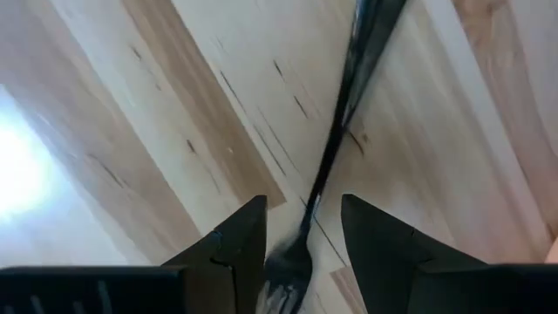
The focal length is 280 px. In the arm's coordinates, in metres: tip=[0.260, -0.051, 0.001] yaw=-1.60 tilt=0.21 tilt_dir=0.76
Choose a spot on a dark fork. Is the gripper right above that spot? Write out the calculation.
Dark fork: at (336, 149)
Spot straight below the gripper: (309, 196)
Offset right in the picture ≈ 0.011 m
Offset up in the picture ≈ 0.021 m
Picture right, in the arm's axes = (cos(yaw), sin(yaw)) = (cos(-1.60), sin(-1.60)) = (-0.029, -1.000)
Picture up, in the arm's axes = (-sin(yaw), cos(yaw)) = (1.000, -0.029)
Move = offset right × picture right + offset up × picture up = 0.011 × (-0.029, -1.000) + 0.021 × (1.000, -0.029) = (0.021, -0.012) m
Target = tip + move = (0.260, -0.051) + (0.021, -0.012) = (0.281, -0.063) m
Length of the move = √(0.021² + (-0.012)²) = 0.024 m
Lined up (within 0.02 m)? 0.024 ≥ 0.02, so no
